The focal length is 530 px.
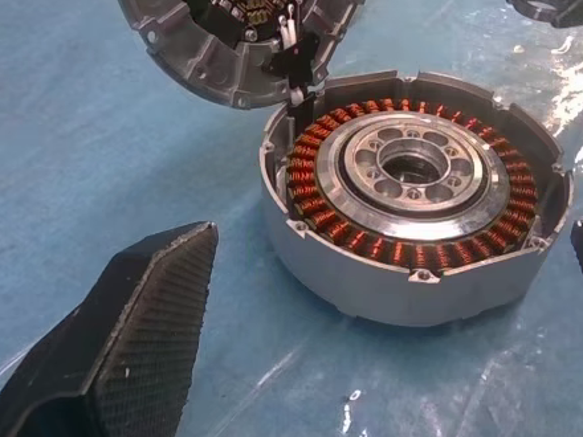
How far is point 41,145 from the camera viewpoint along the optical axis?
207 mm

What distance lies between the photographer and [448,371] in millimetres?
143

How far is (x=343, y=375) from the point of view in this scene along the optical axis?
0.14 m

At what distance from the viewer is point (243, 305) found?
158 millimetres

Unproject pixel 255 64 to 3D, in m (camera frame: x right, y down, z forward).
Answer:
(-0.011, -0.048, 0.161)

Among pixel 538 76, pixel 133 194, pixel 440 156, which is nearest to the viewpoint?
pixel 440 156

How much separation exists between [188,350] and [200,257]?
0.02 m

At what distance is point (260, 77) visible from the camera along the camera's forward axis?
163 mm

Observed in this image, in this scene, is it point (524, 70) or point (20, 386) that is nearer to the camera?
point (20, 386)

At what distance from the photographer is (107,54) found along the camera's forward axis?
25.3cm

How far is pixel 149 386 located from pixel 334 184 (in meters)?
0.09

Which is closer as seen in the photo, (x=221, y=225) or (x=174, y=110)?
(x=221, y=225)

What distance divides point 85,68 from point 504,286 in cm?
20.5

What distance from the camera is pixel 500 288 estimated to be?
0.14 meters

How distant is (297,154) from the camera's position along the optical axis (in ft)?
0.55

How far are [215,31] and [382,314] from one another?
9.3cm

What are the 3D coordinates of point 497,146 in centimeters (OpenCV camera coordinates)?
(6.8, -2.4, 16.7)

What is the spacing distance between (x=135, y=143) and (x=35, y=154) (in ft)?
0.12

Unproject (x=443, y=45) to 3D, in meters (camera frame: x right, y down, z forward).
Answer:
(0.080, -0.092, 0.267)

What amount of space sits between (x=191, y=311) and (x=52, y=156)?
135mm

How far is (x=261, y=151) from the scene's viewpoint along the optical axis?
0.16 m

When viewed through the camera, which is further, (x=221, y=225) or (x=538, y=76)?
(x=538, y=76)

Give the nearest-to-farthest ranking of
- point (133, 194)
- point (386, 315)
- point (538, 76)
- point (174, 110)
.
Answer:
point (386, 315), point (133, 194), point (174, 110), point (538, 76)
